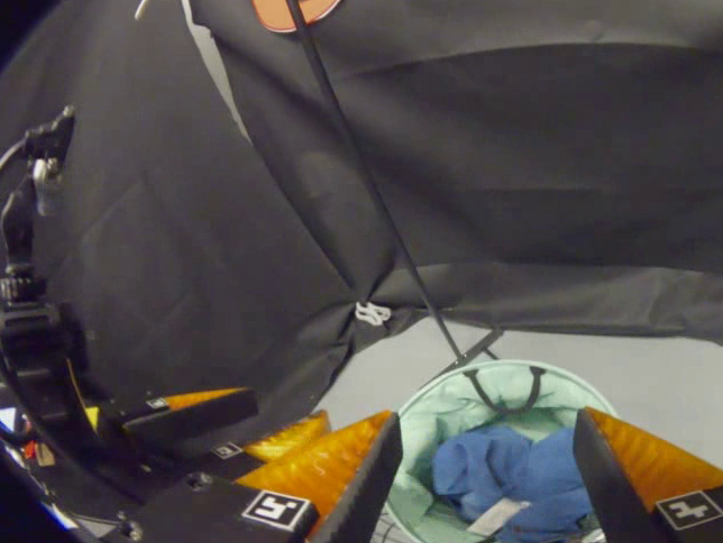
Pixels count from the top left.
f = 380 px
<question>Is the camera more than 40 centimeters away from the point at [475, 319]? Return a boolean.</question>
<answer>True</answer>
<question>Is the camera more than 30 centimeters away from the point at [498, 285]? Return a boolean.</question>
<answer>True</answer>
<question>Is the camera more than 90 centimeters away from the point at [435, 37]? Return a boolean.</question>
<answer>False</answer>
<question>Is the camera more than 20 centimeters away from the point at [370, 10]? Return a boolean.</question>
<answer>True</answer>
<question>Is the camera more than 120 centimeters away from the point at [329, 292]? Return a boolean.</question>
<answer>False</answer>
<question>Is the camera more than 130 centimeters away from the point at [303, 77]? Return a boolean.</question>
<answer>False</answer>
